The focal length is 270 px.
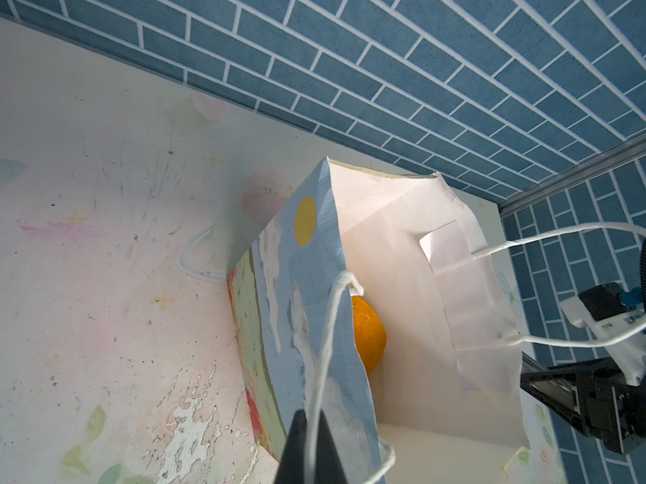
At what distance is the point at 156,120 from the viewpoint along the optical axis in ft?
1.333

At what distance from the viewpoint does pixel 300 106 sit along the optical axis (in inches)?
20.68

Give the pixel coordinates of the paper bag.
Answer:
[307, 319]

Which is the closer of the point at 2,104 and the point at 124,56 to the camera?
the point at 2,104

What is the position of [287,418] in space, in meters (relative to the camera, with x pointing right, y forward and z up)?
(-0.028, 0.197, -0.126)

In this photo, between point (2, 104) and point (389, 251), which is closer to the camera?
point (389, 251)

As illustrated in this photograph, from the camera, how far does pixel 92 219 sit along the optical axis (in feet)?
1.059

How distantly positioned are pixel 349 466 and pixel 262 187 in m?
0.399

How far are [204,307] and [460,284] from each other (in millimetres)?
299

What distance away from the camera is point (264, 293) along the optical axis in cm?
23.6

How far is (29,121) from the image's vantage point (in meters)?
0.329

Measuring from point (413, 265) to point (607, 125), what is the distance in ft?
2.153

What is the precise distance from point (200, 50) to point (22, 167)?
28.0 centimetres

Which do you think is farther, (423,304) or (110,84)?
(110,84)

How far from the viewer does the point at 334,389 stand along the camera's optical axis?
127 mm

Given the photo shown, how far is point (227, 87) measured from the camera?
485mm

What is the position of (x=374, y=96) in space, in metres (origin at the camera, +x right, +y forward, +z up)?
(0.089, 0.516, 0.242)

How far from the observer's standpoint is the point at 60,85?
14.18 inches
